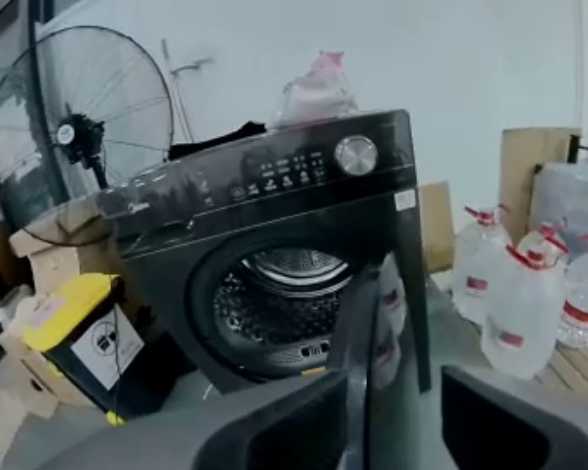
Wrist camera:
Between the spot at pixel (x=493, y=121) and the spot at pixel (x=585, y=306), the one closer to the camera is the spot at pixel (x=585, y=306).
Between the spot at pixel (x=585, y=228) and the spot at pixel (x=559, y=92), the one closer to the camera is the spot at pixel (x=585, y=228).
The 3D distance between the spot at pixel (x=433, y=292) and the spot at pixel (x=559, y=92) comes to 54.8 inches.
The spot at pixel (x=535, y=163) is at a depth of 39.7 inches.
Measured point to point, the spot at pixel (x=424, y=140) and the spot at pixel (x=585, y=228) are 34.0 inches apart.
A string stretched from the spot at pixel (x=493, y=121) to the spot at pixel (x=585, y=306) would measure 39.3 inches.
